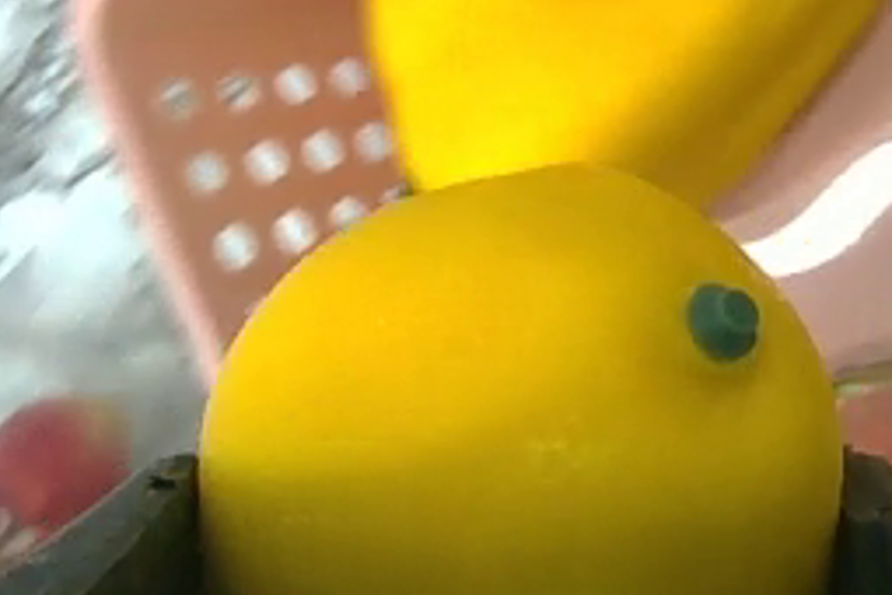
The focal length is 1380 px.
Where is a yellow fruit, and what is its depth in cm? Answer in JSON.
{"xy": [522, 467], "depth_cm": 11.5}
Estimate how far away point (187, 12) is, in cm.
25.9
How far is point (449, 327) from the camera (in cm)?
11.9
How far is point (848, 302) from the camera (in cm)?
26.9
